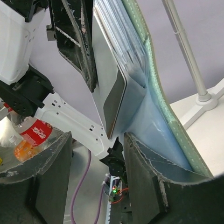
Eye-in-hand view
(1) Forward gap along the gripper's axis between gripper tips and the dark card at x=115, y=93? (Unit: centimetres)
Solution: 0.5
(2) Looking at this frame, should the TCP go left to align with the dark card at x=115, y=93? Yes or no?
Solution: No
